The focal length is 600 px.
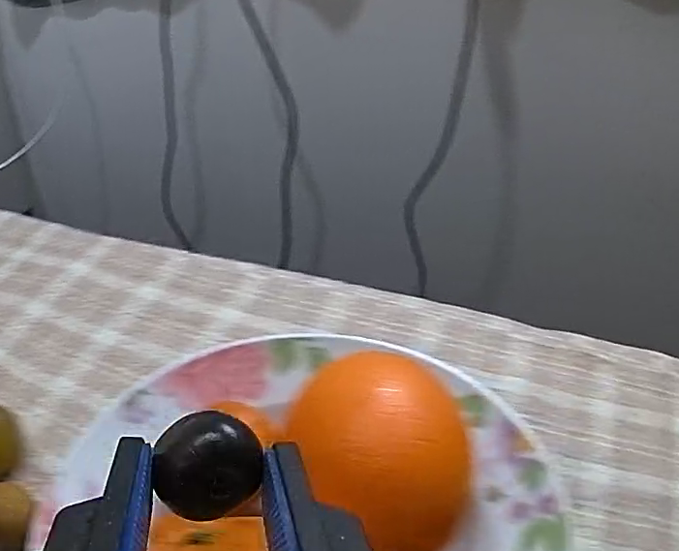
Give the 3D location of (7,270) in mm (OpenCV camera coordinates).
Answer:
(-201, -5, 323)

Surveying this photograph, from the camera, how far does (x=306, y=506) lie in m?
0.10

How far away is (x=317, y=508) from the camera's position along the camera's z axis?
9.8 centimetres

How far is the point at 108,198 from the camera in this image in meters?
0.59

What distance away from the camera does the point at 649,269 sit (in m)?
0.45

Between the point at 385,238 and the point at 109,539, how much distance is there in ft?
1.49

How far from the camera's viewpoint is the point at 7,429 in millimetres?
209

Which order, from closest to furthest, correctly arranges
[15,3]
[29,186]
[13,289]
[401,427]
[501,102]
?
1. [401,427]
2. [13,289]
3. [501,102]
4. [15,3]
5. [29,186]

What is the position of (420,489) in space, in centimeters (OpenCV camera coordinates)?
(2.5, 5.9, 16.0)

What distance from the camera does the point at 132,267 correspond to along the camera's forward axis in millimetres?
331

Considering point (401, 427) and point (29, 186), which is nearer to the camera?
point (401, 427)

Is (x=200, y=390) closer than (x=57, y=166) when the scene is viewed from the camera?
Yes

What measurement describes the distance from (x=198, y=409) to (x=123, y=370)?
66mm

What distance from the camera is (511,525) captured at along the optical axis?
0.19 m

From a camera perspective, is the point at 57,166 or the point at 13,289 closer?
the point at 13,289

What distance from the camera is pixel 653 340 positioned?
1.594 ft

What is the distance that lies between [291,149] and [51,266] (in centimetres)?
24.0

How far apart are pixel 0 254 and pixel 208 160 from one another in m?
0.23

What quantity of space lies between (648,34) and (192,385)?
0.37 m

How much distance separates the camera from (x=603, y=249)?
0.46m

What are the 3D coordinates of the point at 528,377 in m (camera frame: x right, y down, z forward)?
(0.094, 0.047, 0.278)

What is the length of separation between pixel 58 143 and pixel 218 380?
1.482 feet

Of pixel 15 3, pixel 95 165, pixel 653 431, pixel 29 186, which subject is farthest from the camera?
pixel 29 186
